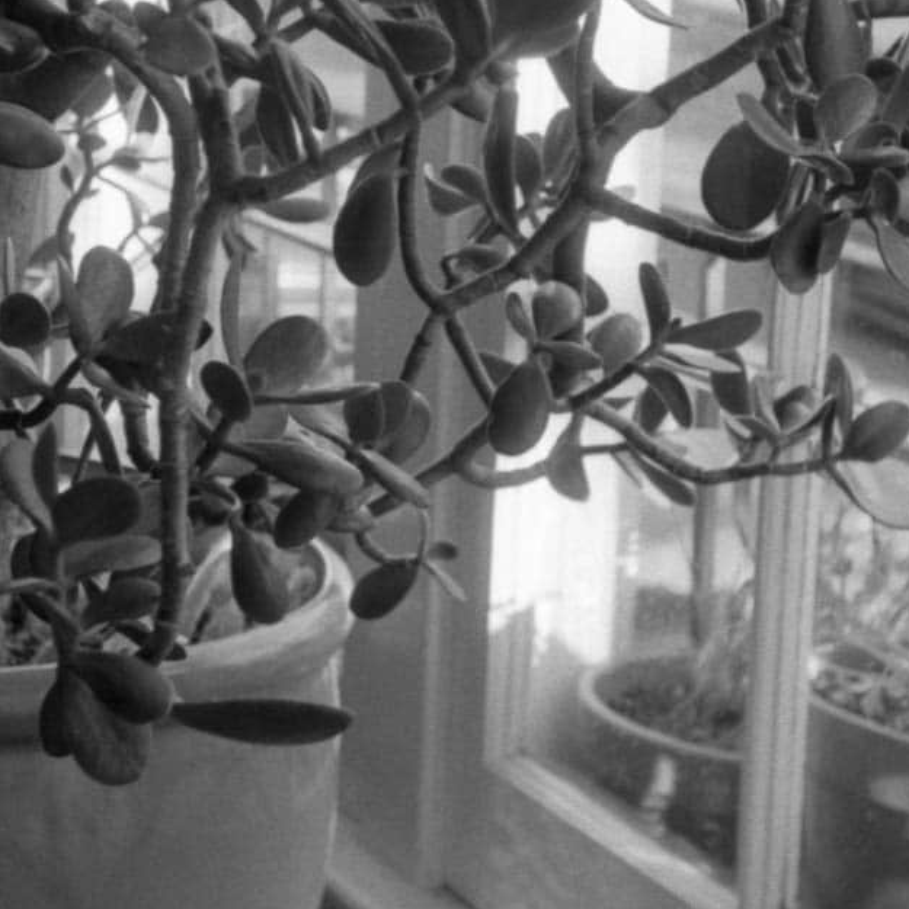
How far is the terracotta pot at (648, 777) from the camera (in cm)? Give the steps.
Endpoints: (608, 664), (728, 871)
Physical size ≈ 14.4 cm
Apparent size = √((728 − 608)² + (871 − 664)²) = 239 px
Focal length ≈ 1970 px
Depth = focal length × physical size ÷ apparent size = 1970 × 14.4 ÷ 239 = 118.7 cm
